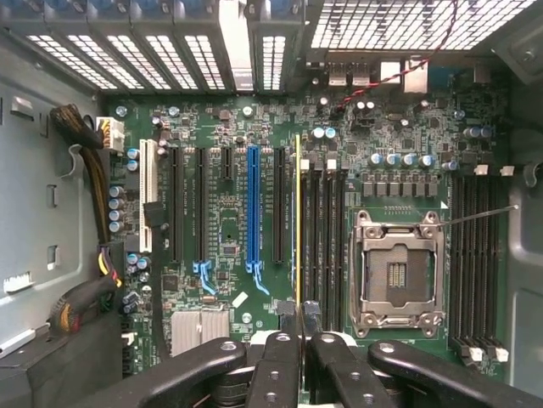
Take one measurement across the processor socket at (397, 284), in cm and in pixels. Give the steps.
Physical span ≈ 8.4 cm
Endpoints: (397, 223), (397, 327)
Apparent span = 327 - 223 = 104 px
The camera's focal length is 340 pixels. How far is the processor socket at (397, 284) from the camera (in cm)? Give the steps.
Depth = focal length × physical span / apparent span = 340 × 8.4 / 104 = 27.5 cm
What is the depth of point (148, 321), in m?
0.271
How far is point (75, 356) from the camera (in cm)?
18.8
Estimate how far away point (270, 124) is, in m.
0.268
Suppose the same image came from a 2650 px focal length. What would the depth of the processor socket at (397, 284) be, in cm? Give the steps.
Depth = focal length × physical span / apparent span = 2650 × 8.4 / 104 = 214.0 cm
